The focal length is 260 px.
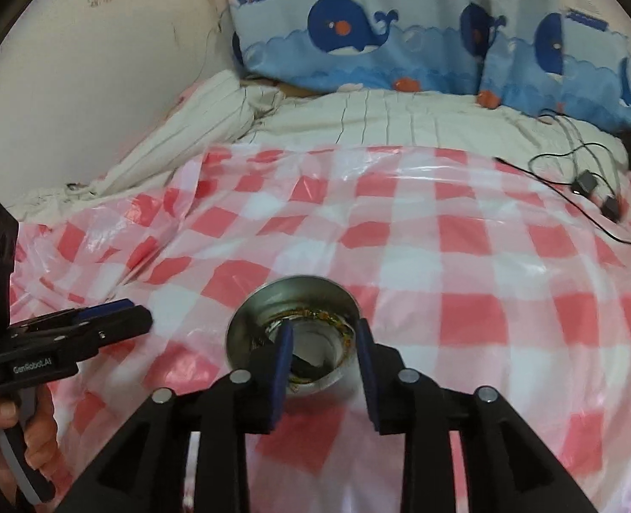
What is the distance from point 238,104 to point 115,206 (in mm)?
425

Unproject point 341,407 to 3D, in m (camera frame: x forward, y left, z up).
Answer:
(0.161, -0.018, -0.106)

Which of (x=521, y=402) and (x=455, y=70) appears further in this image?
(x=455, y=70)

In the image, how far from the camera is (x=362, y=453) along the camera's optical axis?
0.420 feet

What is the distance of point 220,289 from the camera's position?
247 millimetres

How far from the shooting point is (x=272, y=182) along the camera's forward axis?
1.387ft

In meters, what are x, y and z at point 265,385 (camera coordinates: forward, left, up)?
(0.072, 0.016, -0.039)

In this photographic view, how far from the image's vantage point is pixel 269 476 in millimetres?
126

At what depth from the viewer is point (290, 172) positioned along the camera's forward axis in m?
0.427

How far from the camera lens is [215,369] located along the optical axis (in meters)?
0.196

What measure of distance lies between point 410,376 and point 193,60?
108.8 cm

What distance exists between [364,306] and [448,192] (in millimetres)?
213

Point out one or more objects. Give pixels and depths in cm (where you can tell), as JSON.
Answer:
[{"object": "gold chain", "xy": [318, 313]}, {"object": "round metal tin", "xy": [243, 321], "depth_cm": 19.3}, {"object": "red-and-white checked plastic sheet", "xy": [451, 285], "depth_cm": 20.7}, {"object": "black cord bracelet", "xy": [304, 364]}]

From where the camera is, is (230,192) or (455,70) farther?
(455,70)

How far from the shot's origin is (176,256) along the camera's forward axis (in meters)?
0.308

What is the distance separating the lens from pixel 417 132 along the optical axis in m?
0.476

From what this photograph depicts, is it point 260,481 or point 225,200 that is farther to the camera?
point 225,200

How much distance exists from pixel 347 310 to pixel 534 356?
0.150m
